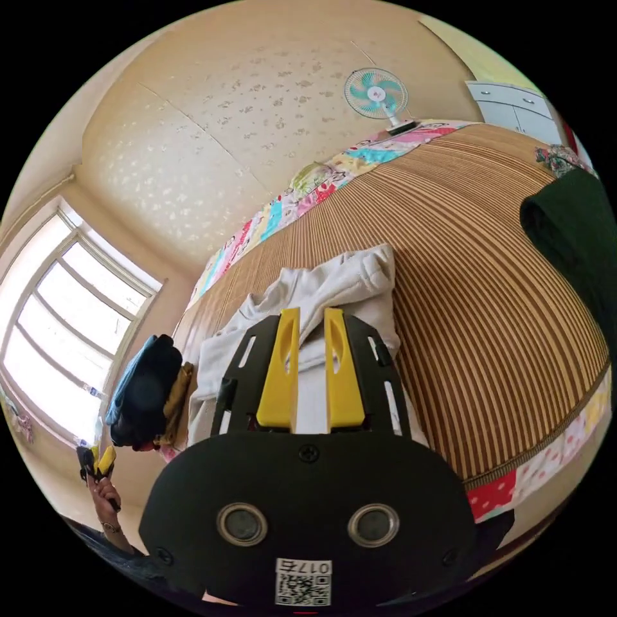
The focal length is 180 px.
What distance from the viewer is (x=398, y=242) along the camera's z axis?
304mm

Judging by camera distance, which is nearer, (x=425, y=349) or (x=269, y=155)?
(x=425, y=349)

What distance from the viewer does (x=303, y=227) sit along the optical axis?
2.088ft

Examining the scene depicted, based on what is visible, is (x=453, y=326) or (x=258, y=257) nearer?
(x=453, y=326)

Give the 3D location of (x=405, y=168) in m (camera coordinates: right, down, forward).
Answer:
(0.327, -0.497, 0.437)

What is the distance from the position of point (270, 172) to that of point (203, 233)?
90.1 centimetres

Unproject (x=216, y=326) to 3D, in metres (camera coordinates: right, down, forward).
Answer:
(-0.347, 0.038, 0.625)

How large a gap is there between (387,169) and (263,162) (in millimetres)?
1146

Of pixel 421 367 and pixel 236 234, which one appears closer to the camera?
pixel 421 367

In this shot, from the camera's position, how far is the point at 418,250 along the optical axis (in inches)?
10.43

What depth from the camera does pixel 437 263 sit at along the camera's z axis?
23.1 cm

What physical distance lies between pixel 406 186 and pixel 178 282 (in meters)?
2.207

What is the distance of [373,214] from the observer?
0.407 meters

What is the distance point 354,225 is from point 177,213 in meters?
1.856

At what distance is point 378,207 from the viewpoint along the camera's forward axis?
407mm

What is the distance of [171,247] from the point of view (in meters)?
1.590

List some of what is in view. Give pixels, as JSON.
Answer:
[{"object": "window", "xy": [58, 334]}, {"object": "mat", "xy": [488, 302]}, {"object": "white long sleeve", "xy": [334, 283]}, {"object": "fan", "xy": [376, 93]}, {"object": "dark green garment", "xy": [569, 225]}]

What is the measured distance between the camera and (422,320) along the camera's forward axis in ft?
0.681
